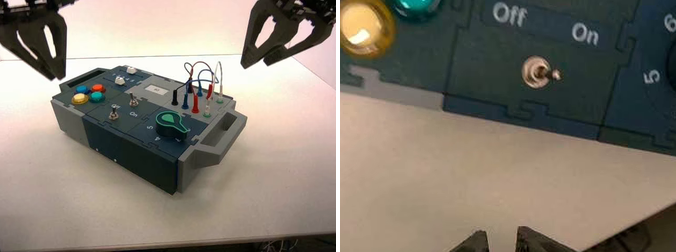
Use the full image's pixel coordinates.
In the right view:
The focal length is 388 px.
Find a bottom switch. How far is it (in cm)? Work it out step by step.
Pixel: (537, 71)
Opposite edges: (524, 61), (548, 82)
Size in the image = √((548 - 524)² + (82 - 61)²) = 32 px
Actual size ≈ 1.9 cm
Distance = focal length × actual size / size in the image = 388 × 1.9 / 32 = 23.0 cm
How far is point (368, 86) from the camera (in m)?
0.229
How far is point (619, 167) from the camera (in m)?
0.355
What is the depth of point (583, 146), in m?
0.344
